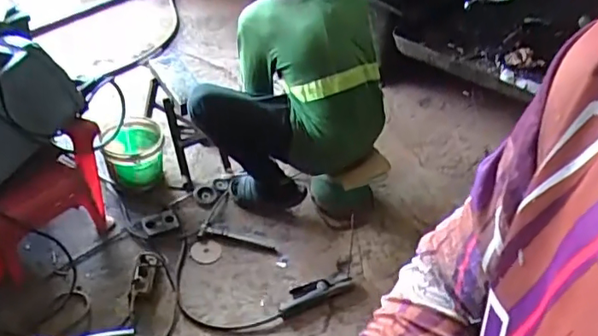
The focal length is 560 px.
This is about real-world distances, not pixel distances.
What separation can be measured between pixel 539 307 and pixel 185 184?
164.8 centimetres

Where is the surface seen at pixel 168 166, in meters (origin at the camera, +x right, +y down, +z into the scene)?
(-0.432, -0.004, 1.869)

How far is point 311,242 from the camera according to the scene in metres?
1.691

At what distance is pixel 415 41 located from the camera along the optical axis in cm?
192.5

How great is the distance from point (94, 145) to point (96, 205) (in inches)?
8.16

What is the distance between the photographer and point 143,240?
5.340 ft

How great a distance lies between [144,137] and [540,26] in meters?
1.508

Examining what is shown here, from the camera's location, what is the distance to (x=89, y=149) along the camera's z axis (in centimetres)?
155.7

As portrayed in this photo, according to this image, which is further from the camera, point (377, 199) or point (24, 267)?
point (377, 199)

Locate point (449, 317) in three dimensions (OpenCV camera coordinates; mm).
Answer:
(88, 88, 329)

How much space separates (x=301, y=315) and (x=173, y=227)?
0.459 meters

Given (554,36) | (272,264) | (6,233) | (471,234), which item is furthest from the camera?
(554,36)

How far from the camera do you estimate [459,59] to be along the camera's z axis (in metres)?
2.067

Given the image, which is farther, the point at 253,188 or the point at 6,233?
the point at 253,188

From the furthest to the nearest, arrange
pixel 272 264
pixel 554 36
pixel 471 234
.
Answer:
pixel 554 36
pixel 272 264
pixel 471 234

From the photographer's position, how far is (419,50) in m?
1.947

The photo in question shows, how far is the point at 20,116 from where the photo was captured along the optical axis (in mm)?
1371

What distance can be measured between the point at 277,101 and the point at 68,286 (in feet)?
2.466

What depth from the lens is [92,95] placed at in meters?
1.537

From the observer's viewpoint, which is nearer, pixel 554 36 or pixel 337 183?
pixel 337 183

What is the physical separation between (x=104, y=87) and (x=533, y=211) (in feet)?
4.921

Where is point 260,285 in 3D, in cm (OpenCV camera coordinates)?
(-10.8, 32.7, 156.7)

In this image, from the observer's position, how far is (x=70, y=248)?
1.593 meters
